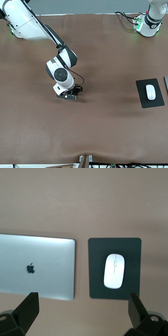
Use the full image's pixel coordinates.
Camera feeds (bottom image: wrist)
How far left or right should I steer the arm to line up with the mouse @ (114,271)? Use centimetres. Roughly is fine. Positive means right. +8
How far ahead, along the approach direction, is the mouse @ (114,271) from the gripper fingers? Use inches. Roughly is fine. 12
